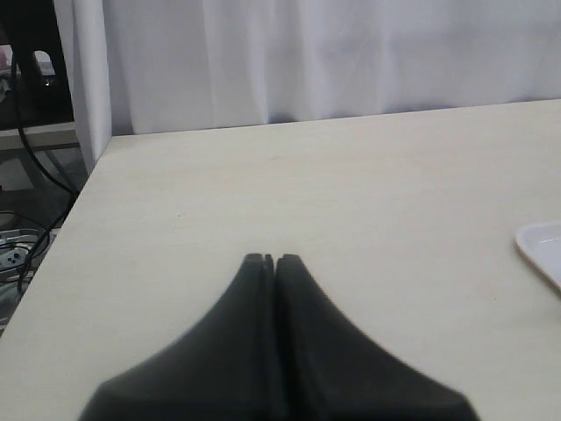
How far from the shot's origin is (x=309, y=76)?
26.50 inches

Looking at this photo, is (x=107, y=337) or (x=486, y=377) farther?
(x=107, y=337)

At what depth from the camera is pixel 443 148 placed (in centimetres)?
59.5

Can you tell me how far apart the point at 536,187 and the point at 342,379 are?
0.53m

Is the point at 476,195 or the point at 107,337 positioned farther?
the point at 476,195

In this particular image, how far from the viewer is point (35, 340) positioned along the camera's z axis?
1.204 ft

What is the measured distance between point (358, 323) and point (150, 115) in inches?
19.99

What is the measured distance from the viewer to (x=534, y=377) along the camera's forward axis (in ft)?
0.99

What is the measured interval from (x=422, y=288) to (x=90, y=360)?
28.2 cm

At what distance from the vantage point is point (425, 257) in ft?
1.36

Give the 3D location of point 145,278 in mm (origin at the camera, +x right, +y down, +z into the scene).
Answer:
(-130, 85, 421)

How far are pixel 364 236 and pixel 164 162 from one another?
32.2 cm

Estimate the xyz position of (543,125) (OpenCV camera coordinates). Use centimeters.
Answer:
(38.3, -9.4, 63.1)

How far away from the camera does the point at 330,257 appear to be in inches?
16.70

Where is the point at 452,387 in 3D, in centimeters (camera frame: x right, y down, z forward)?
(12.1, 13.6, 30.2)

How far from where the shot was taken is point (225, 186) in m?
0.56

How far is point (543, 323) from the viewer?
340 mm

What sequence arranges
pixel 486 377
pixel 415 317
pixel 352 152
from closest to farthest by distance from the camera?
pixel 486 377
pixel 415 317
pixel 352 152

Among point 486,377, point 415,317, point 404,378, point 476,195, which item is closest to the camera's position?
point 404,378

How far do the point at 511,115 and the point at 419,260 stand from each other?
389 millimetres

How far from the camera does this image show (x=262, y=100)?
70.0 cm

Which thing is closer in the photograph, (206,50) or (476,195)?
(476,195)

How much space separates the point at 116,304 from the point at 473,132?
0.53 metres
